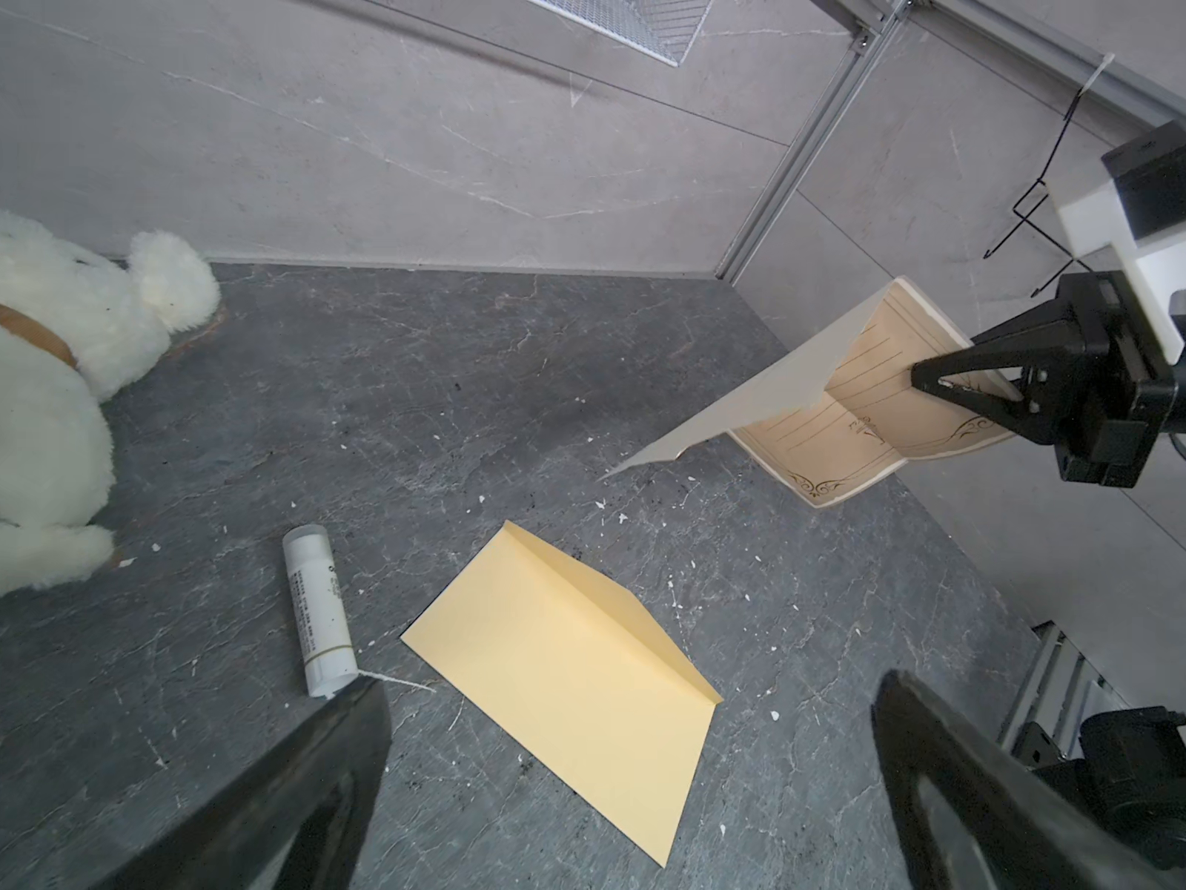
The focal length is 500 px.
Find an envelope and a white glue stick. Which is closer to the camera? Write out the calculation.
Envelope: at (547, 644), depth ≈ 37.2 cm
White glue stick: at (330, 662), depth ≈ 28.8 cm
Compare the depths: 28.8 < 37.2
Closer to the camera: white glue stick
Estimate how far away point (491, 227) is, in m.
0.62
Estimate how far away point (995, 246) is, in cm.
68.3
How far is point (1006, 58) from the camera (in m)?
0.64
